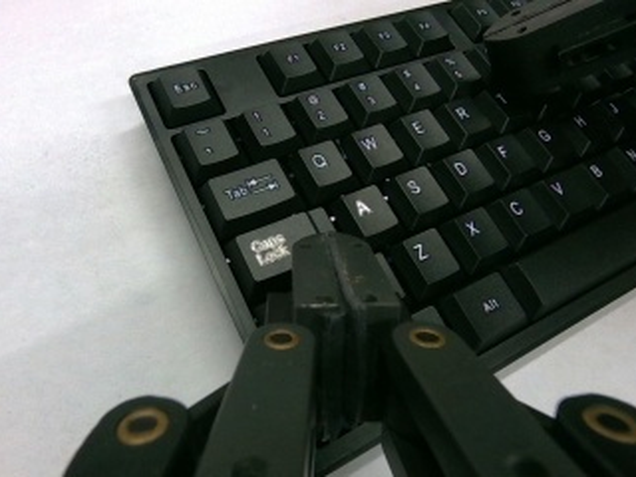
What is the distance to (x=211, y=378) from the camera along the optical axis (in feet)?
0.381

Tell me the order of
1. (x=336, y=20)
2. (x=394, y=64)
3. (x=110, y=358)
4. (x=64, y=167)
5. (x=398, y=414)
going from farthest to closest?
(x=336, y=20), (x=394, y=64), (x=64, y=167), (x=110, y=358), (x=398, y=414)

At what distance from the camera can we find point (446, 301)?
122 millimetres

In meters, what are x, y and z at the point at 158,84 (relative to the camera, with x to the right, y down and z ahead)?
(-0.050, -0.048, 0.131)

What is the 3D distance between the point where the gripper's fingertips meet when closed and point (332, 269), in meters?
0.030

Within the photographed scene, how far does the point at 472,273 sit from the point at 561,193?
0.148 feet

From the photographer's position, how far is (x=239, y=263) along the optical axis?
0.114 m

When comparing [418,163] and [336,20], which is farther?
[336,20]

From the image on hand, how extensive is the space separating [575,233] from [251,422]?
128 millimetres

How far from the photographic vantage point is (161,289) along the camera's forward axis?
12.4 cm

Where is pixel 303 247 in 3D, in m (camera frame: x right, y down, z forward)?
(-0.003, 0.002, 0.090)

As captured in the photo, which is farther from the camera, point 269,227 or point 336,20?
point 336,20

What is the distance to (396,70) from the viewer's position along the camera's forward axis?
151 millimetres

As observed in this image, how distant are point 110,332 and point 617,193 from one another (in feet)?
0.547

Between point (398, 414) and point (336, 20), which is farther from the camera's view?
point (336, 20)

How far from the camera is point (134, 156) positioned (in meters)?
0.142

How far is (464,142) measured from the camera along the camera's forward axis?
147 millimetres

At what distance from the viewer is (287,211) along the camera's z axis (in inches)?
4.89

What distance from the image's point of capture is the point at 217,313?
125mm

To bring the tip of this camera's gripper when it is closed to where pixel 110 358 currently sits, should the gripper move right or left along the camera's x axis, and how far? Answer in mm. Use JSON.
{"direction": "left", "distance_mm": 59}

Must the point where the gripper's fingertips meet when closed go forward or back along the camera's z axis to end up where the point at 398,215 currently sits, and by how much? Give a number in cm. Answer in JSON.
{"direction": "forward", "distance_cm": 1.9}

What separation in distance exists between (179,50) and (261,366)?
14.9 centimetres

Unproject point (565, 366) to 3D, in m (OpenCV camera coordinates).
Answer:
(0.078, 0.040, 0.140)

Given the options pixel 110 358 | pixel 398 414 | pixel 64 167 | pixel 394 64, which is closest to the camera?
pixel 398 414

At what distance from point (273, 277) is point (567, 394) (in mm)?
98

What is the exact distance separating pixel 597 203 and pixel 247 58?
0.127 metres

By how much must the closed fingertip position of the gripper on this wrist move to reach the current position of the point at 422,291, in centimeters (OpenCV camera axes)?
(2.5, 0.8, 0.8)
